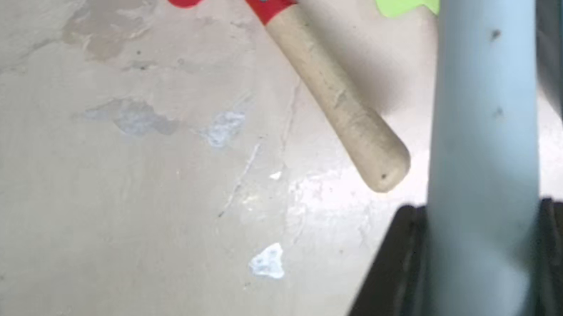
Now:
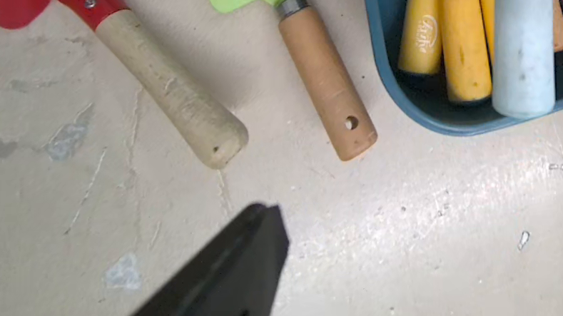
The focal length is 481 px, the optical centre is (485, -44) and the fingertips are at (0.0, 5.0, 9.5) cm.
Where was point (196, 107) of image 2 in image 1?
[364, 126]
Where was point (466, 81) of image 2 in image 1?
out of view
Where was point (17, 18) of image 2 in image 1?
out of view
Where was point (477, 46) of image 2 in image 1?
out of view
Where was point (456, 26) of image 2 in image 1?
out of view
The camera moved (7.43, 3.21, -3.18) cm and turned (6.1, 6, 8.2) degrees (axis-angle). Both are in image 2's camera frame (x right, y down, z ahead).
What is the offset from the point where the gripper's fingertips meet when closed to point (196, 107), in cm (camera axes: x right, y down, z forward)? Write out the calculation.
In image 1: (364, 126)
Lens distortion: small
Corrected for the turn = (364, 126) rotated by (-6.1, -6, -8.2) degrees = (333, 213)
Disparity in x = 333 - 196 = 137 px
Pixels from centre = 333 - 485 = -152 px
Depth = (focal length * move right - pixels from centre * move ahead) / disparity = (481 * 7.43 - (-152) * (-3.18)) / 137 = (3573.83 - 483.36) / 137 = 3090.47 / 137 = 22.6 cm
Right of the camera ~ -13.6 cm
Down from the camera ~ 6.7 cm
Offset = (right, down, depth) - fingertips = (-13.6, 6.7, 22.6) - (0.0, 5.0, 9.5) = (-13.6, 1.7, 13.1) cm
Would the fingertips close on that exact spot? no
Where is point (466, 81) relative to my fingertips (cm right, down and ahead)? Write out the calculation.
In image 1: out of view, so can't triangulate
Estimated depth ~ 25.6 cm
Right of the camera ~ -1.0 cm
Down from the camera ~ 6.3 cm
Offset = (right, down, depth) - fingertips = (-1.0, 6.3, 25.6) - (0.0, 5.0, 9.5) = (-1.0, 1.3, 16.1) cm
Would the fingertips close on that exact spot? no
